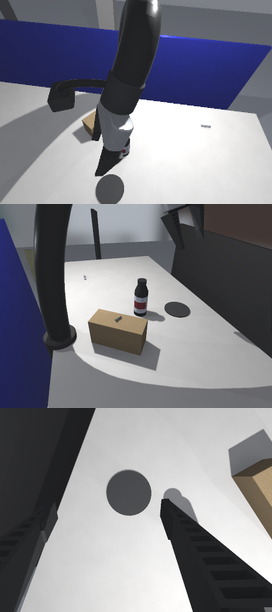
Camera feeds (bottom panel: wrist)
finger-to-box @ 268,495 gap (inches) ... 10.7
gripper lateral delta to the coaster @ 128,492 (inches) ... right by 1.3
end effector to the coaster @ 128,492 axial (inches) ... 8.8
